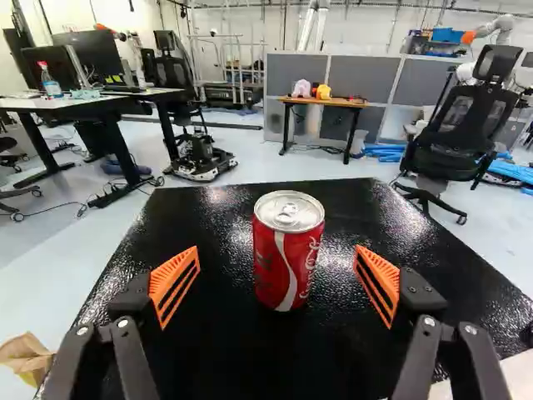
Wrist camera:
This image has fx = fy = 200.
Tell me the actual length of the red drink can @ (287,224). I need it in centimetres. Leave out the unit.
11.4
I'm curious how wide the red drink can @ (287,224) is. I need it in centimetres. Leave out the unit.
5.1
